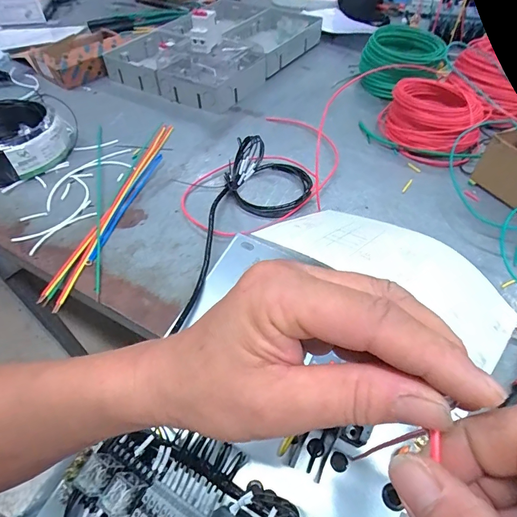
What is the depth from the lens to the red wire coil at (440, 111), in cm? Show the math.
Edge pixels: (377, 118), (479, 131)
True size across the view ≈ 20.6 cm
Size in pixels = √((479 − 377)² + (131 − 118)²) = 103 px
Focal length ≈ 370 px
Distance = focal length × true size / size in pixels = 370 × 20.6 / 103 = 74.0 cm
